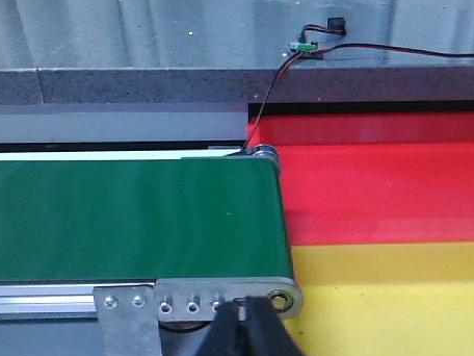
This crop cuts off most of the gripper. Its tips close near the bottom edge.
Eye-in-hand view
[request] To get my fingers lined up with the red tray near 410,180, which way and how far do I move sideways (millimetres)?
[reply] Right by 165mm.
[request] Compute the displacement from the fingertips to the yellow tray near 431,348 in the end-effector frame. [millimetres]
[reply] Right by 117mm / down by 131mm / forward by 176mm.
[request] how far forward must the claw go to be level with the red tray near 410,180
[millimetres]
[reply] 394mm.
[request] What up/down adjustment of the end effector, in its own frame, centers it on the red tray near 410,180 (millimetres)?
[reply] Down by 91mm.
